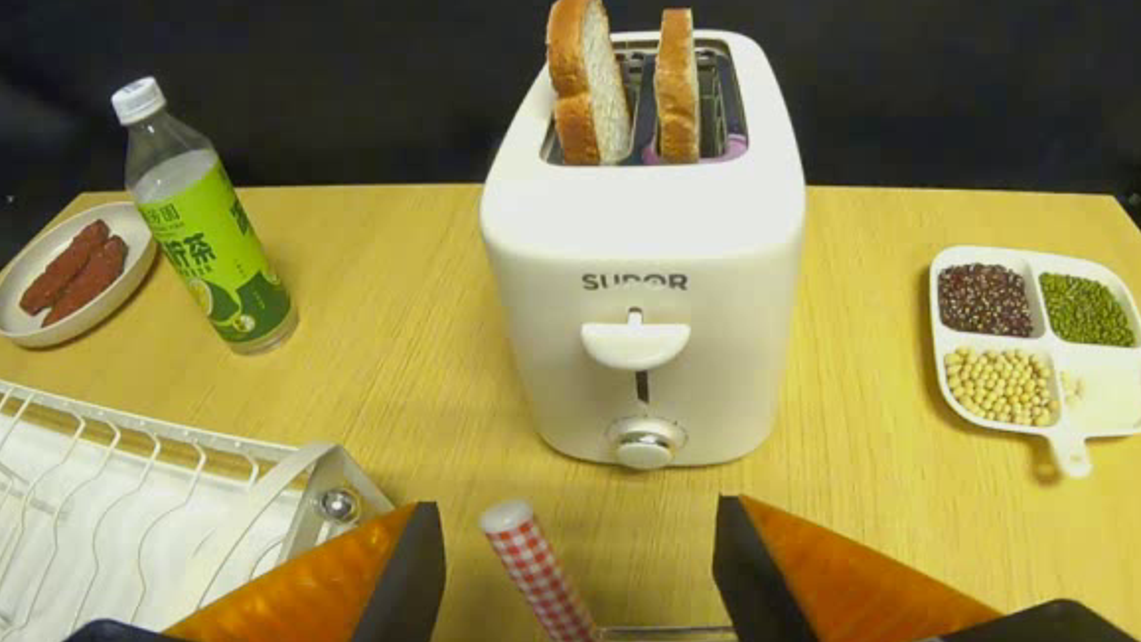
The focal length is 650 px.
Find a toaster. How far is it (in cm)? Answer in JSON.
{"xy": [638, 249], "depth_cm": 20.9}
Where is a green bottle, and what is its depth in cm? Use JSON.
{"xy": [174, 164], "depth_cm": 31.2}
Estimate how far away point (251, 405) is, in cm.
36.1
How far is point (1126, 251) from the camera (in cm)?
38.0
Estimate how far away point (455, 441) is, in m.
0.331
